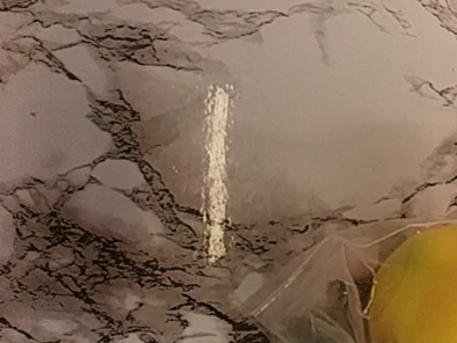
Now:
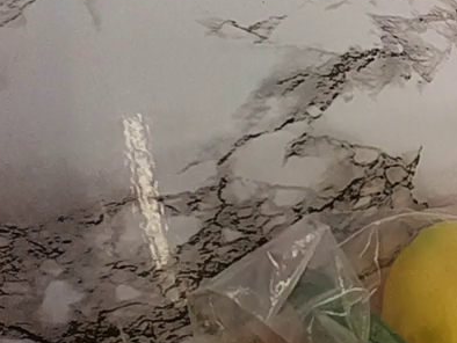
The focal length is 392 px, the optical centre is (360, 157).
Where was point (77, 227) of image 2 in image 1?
[284, 232]
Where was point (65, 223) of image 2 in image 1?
[275, 226]
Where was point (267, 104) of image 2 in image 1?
[445, 160]
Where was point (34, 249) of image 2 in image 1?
[241, 243]
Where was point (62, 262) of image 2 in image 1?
[264, 258]
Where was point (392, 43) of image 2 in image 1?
out of view
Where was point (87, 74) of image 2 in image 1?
[313, 104]
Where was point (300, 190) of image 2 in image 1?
hidden
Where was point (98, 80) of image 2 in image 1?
[322, 111]
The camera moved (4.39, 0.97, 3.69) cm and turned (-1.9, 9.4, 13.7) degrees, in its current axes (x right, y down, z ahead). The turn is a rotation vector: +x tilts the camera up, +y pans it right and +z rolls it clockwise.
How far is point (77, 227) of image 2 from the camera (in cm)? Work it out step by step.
Match in image 1: (284, 232)
Lens distortion: too large to triangulate
Estimated depth ≈ 9.8 cm
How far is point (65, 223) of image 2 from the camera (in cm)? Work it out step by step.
Match in image 1: (275, 226)
Lens distortion: too large to triangulate
Estimated depth ≈ 9.6 cm
